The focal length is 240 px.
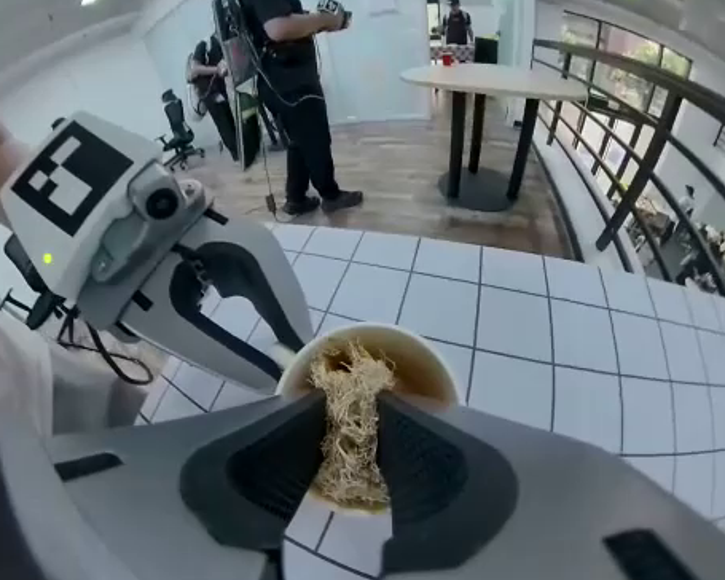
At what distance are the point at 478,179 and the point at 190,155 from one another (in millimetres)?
4276

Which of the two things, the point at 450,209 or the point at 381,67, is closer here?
the point at 450,209

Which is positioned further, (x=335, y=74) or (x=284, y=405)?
(x=335, y=74)

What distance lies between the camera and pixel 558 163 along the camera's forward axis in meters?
1.445

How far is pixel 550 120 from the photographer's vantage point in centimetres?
167.7

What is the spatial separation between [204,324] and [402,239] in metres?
0.222

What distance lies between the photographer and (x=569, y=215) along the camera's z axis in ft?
3.740

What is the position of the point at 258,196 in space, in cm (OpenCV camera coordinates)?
(-91.4, -82.0, 193.9)

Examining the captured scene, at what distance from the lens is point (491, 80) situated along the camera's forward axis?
77.4 cm

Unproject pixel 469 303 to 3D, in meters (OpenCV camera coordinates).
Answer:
(0.100, 0.013, 0.217)

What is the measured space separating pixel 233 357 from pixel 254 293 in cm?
5.1

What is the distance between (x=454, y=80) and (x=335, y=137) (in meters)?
2.017

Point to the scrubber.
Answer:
(356, 367)

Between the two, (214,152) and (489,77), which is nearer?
(489,77)

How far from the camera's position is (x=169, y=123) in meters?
2.676

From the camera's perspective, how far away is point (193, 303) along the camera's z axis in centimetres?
13.2

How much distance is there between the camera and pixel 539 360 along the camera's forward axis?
0.571ft

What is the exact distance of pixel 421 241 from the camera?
0.890ft
